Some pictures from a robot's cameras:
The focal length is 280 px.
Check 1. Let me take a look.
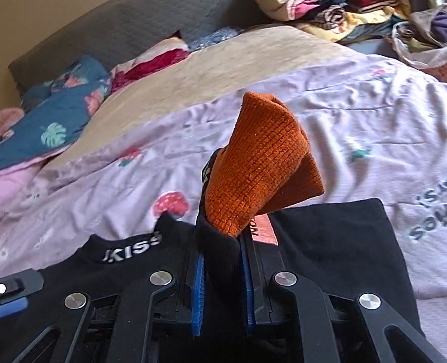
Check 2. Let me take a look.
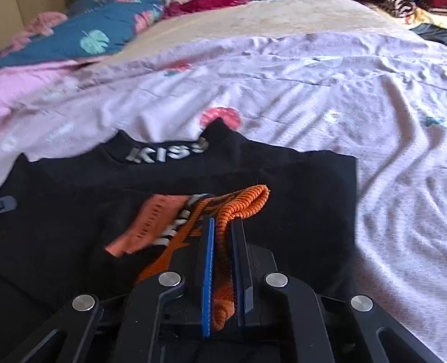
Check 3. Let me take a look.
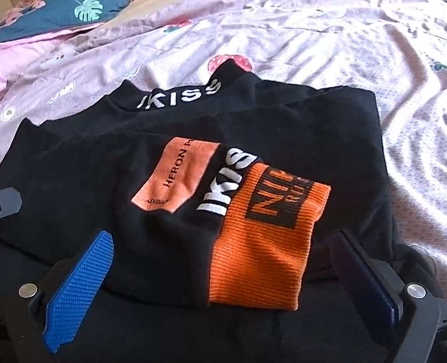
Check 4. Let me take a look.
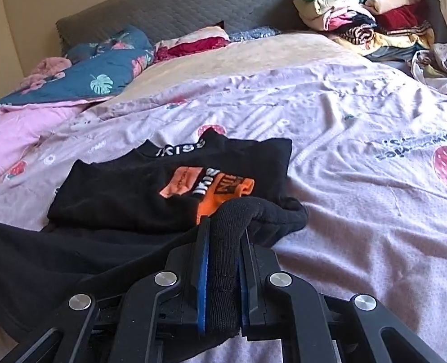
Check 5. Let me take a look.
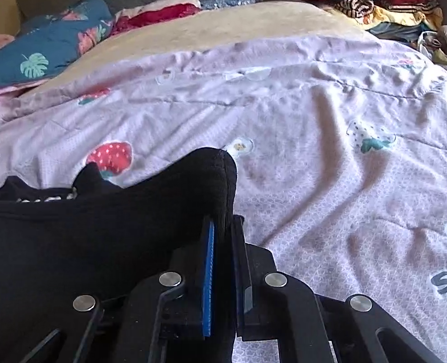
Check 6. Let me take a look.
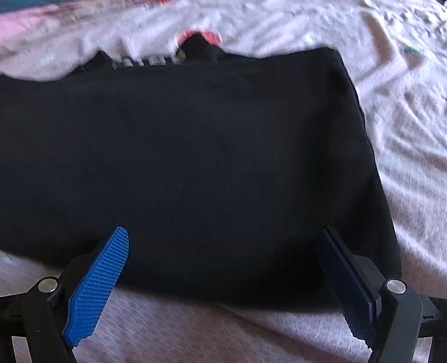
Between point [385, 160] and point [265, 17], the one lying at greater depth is point [265, 17].
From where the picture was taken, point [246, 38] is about 31 cm away.
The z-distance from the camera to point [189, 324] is 12 cm.
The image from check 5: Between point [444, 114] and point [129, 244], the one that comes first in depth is point [129, 244].
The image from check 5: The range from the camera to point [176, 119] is 35 cm.
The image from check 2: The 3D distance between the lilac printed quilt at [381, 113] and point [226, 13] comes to 114 cm.
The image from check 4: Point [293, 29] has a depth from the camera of 179 cm.
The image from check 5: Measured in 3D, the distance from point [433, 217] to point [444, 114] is 18 cm.
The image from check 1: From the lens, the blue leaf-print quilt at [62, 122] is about 97 cm away.
